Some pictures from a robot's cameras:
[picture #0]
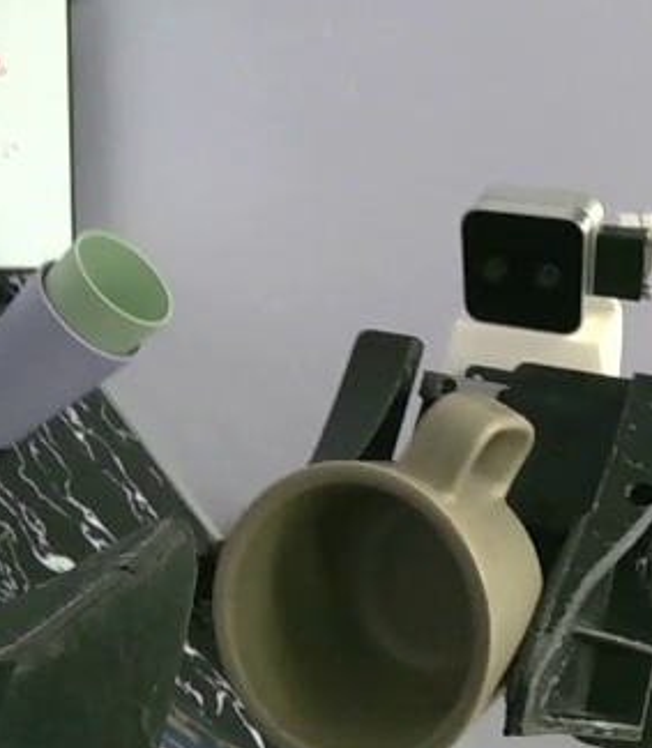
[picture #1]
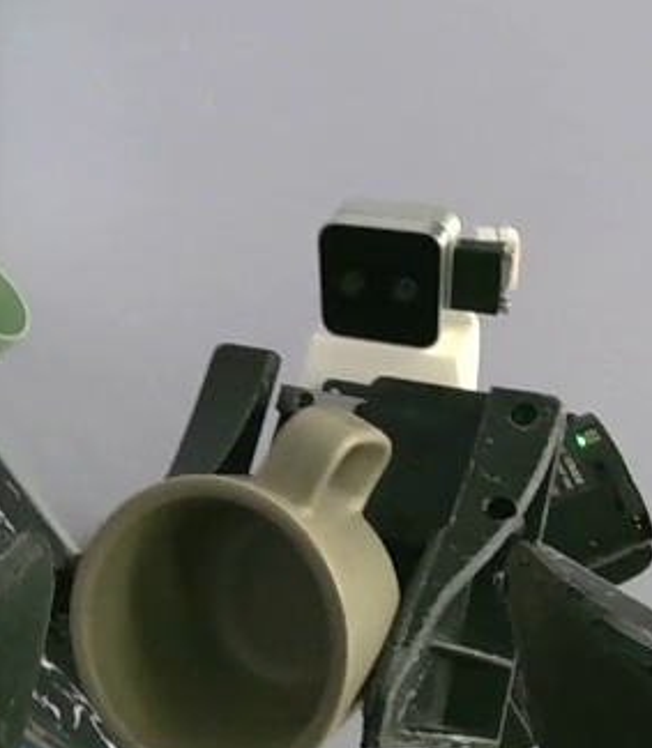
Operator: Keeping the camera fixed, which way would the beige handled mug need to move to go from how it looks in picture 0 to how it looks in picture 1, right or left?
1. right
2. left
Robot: 2
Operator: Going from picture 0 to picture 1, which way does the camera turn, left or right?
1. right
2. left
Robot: 1
